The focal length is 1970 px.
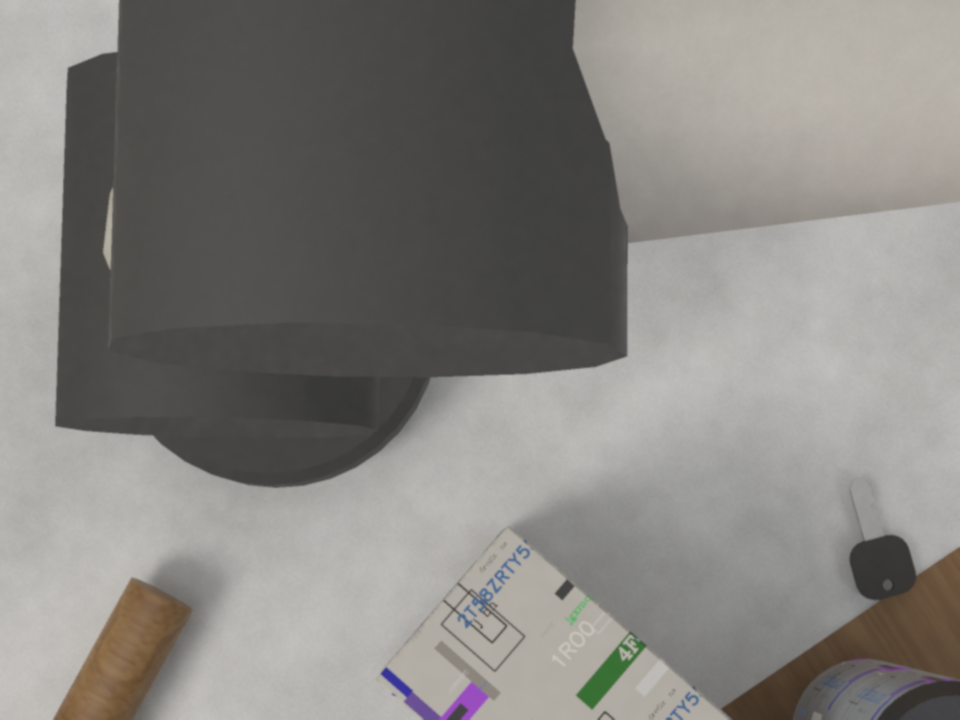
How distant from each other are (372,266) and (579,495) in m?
0.428

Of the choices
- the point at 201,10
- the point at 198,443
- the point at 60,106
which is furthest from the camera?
the point at 60,106

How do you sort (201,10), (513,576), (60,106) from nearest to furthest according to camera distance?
(201,10)
(513,576)
(60,106)

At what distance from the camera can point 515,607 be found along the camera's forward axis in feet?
2.025

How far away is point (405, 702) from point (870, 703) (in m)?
0.143

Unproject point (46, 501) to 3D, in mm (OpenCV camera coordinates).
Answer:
(-157, 51, 713)

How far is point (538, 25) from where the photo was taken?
308 millimetres

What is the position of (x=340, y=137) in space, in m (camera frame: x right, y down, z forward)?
(-0.021, -0.033, 0.297)

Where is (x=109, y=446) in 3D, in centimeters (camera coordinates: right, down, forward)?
(-13.4, 3.1, 71.6)

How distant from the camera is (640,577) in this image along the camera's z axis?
28.04 inches

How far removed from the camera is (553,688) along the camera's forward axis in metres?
0.615

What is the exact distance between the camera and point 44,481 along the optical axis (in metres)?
0.714

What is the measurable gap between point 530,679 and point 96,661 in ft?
0.540

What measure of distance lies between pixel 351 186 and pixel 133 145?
1.69 inches

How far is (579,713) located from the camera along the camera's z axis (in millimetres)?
614

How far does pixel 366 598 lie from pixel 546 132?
424 millimetres

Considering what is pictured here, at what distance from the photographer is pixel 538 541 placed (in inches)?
28.08

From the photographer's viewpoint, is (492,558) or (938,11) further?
(492,558)

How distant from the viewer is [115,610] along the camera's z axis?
69.1cm

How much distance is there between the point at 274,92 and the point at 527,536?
430 millimetres

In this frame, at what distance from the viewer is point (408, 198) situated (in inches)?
11.66

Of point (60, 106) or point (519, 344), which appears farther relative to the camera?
point (60, 106)

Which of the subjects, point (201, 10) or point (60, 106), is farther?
point (60, 106)
